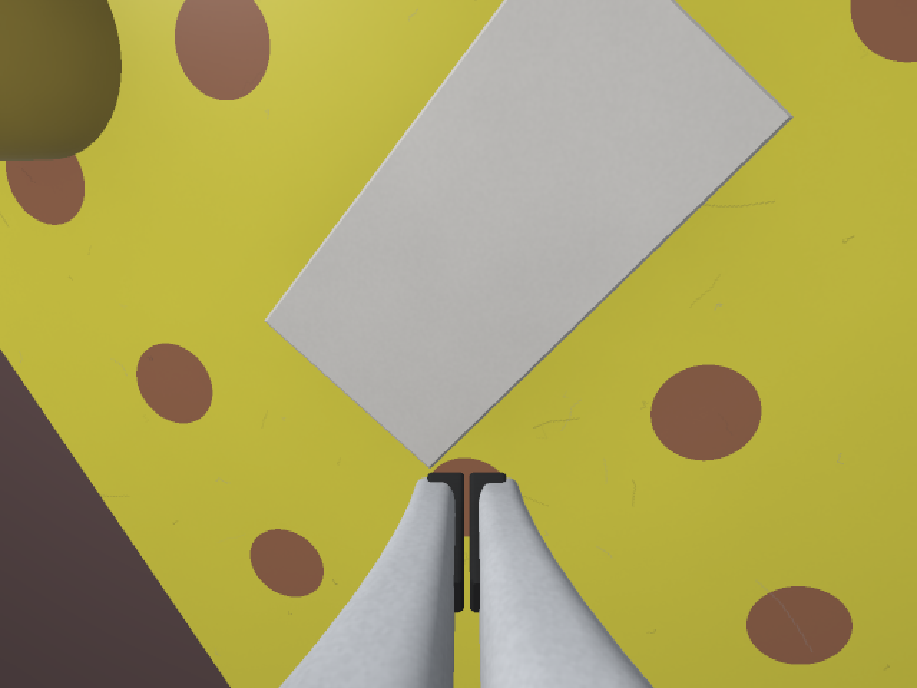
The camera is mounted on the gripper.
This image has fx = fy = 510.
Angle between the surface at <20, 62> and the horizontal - 87 degrees
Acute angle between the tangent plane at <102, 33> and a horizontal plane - 85 degrees
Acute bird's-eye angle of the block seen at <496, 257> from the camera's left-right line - 49 degrees
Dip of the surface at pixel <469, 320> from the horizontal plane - 0 degrees
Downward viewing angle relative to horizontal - 71 degrees
